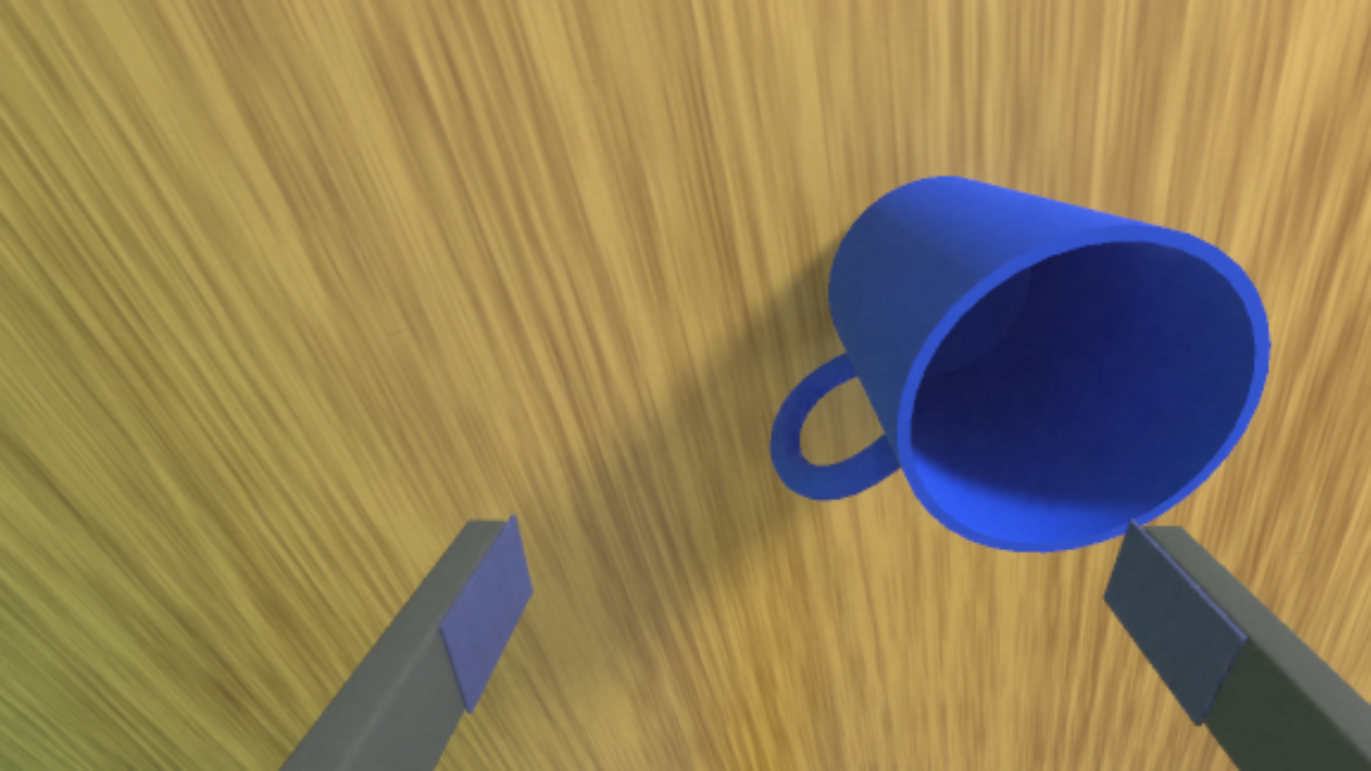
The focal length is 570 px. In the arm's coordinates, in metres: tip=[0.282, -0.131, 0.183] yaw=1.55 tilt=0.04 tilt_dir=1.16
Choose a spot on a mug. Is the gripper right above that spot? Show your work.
Mug: at (1036, 367)
Going straight down, the gripper lands at: (773, 321)
Offset right in the image ≈ 0.091 m
Offset up in the image ≈ -0.008 m
Image right, in the arm's axes = (cos(yaw), sin(yaw)) = (cos(1.55), sin(1.55)) = (0.021, 1.000)
Image up, in the arm's axes = (-sin(yaw), cos(yaw)) = (-1.000, 0.021)
Move = offset right × image right + offset up × image up = 0.091 × (0.021, 1.000) + (-0.008) × (-1.000, 0.021) = (0.010, 0.091) m
Goal = tip + move = (0.282, -0.131) + (0.010, 0.091) = (0.292, -0.040) m
Distance to move = √(0.010² + 0.091²) = 0.092 m
Lined up (within 0.02 m)? 0.092 ≥ 0.02, so no
